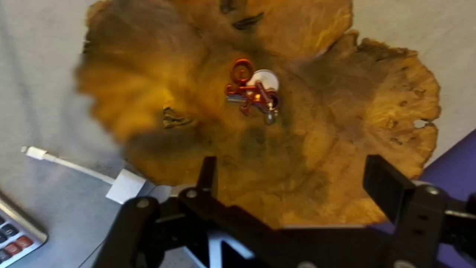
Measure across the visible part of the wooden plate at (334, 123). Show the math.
Physical size ≈ 32.8 cm
Edges: (81, 114), (440, 114)
Size in pixels = 440 - 81 = 359 px
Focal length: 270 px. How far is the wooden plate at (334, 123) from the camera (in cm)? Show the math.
Depth = focal length × physical size / size in pixels = 270 × 32.8 / 359 = 24.7 cm
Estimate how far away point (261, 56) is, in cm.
24.4
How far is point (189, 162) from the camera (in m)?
0.256
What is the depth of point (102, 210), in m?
0.303
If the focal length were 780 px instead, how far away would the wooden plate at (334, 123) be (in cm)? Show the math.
Depth = focal length × physical size / size in pixels = 780 × 32.8 / 359 = 71.3 cm
